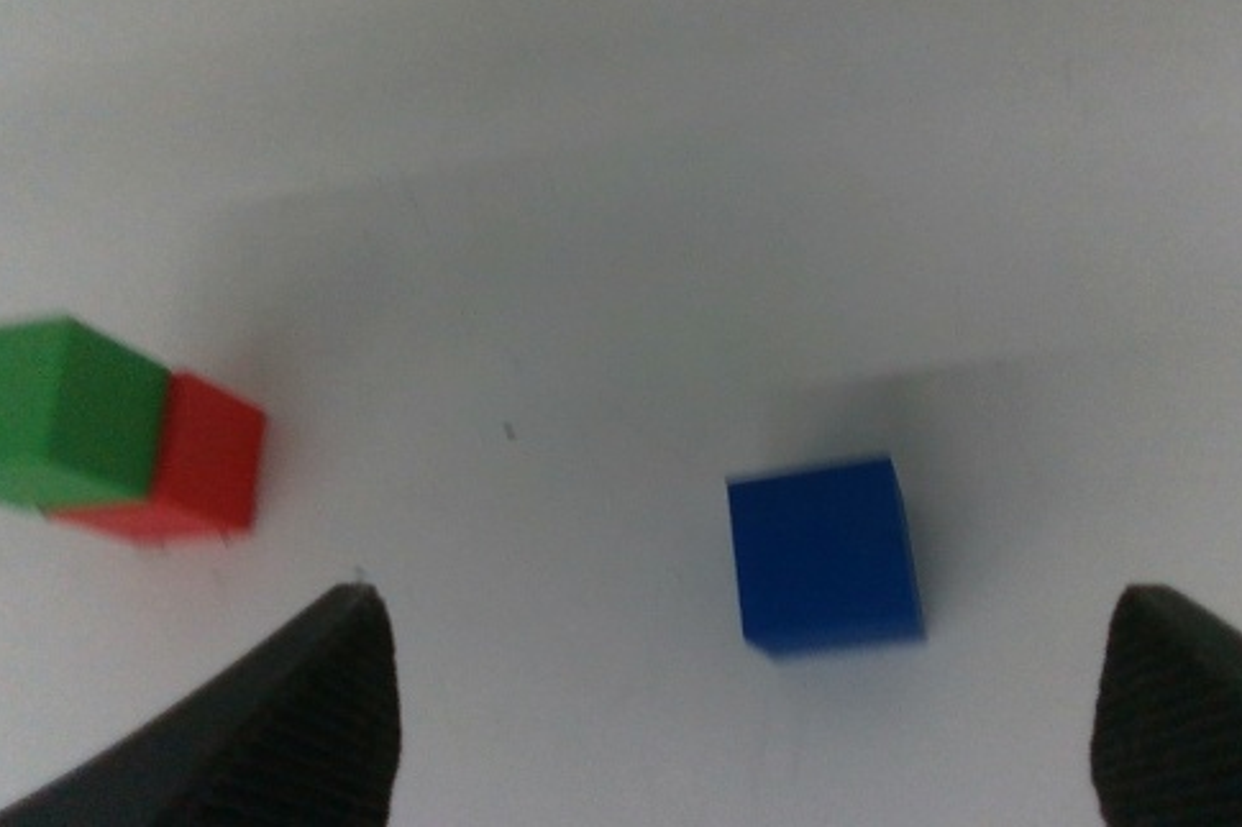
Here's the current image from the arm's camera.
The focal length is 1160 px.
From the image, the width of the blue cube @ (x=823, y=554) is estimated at 4.8 centimetres.
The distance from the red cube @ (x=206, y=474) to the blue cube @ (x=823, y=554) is 22.7 centimetres.
